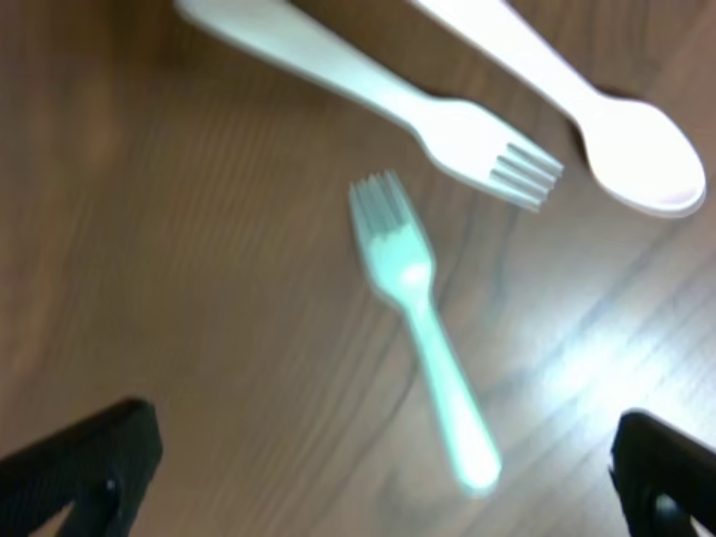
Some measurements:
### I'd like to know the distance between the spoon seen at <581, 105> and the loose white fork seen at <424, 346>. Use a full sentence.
The vector from the spoon seen at <581, 105> to the loose white fork seen at <424, 346> has a length of 120mm.

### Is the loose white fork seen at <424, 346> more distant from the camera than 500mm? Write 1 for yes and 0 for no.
0

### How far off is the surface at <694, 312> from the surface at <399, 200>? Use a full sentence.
The segment joining the surface at <399, 200> and the surface at <694, 312> has a length of 140mm.

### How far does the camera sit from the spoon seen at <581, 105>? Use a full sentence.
By my estimate, the spoon seen at <581, 105> is 183mm from the camera.

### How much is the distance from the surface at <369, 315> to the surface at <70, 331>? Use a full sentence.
distance from the surface at <369, 315> to the surface at <70, 331> is roughly 140mm

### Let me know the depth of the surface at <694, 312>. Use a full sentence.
The range from the camera to the surface at <694, 312> is 205mm.

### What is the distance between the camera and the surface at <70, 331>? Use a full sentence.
From where the picture was taken, the surface at <70, 331> is about 232mm away.

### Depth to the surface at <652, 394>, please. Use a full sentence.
Relative to the camera, the surface at <652, 394> sits at a depth of 218mm.

